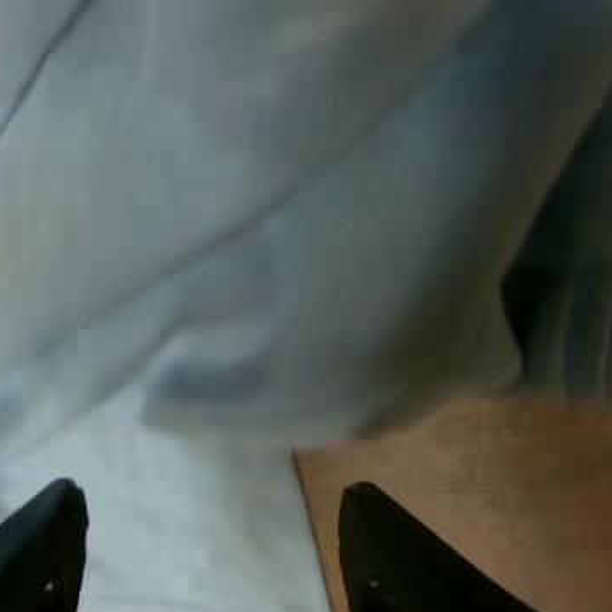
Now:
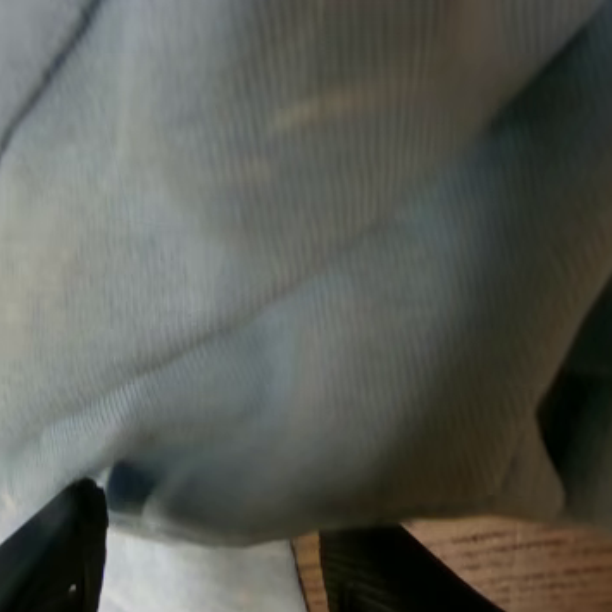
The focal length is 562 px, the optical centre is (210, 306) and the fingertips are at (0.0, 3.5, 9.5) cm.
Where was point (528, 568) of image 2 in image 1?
[491, 436]
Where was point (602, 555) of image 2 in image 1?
[552, 411]
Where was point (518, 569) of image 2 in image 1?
[483, 439]
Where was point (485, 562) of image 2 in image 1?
[457, 441]
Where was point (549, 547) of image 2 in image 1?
[509, 417]
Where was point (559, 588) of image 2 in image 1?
[516, 451]
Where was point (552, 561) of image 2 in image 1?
[511, 426]
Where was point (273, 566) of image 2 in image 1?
[273, 457]
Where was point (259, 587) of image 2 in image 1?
[260, 477]
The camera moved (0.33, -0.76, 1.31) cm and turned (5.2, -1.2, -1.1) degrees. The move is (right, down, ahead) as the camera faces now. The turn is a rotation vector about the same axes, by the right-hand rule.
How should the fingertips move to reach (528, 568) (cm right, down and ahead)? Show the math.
Same point in image 1: (491, 436)
Lens distortion: small
Corrected for the turn = (491, 436) rotated by (-5.2, 1.2, 1.1) degrees = (510, 499)
Parallax in y = 499 - 568 = -69 px
Pixels from centre = 499 - 306 = 193 px
Depth = (focal length * move down - pixels from centre * move ahead) / parallax = (562 * (-0.76) - 193 * 1.31) / (-69) = (-427.12 - 252.83) / (-69) = -679.95 / (-69) = 9.9 cm
Right of the camera ≈ 5.7 cm
Down from the camera ≈ 4.7 cm
From the fingertips = (right, down, depth) - fingertips = (5.7, 4.7, 9.9) - (0.0, 3.5, 9.5) = (5.7, 1.2, 0.4) cm
Would closing now pinch that exact spot? no
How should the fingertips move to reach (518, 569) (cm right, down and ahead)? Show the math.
Same point in image 1: (483, 439)
Lens distortion: small
Corrected for the turn = (483, 439) rotated by (-5.2, 1.2, 1.1) degrees = (502, 502)
Parallax in y = 502 - 569 = -67 px
Pixels from centre = 502 - 306 = 196 px
Depth = (focal length * move down - pixels from centre * move ahead) / parallax = (562 * (-0.76) - 196 * 1.31) / (-67) = (-427.12 - 256.76) / (-67) = -683.88 / (-67) = 10.2 cm
Right of the camera ≈ 5.7 cm
Down from the camera ≈ 4.9 cm
From the fingertips = (right, down, depth) - fingertips = (5.7, 4.9, 10.2) - (0.0, 3.5, 9.5) = (5.7, 1.4, 0.7) cm
Would closing now pinch that exact spot? no
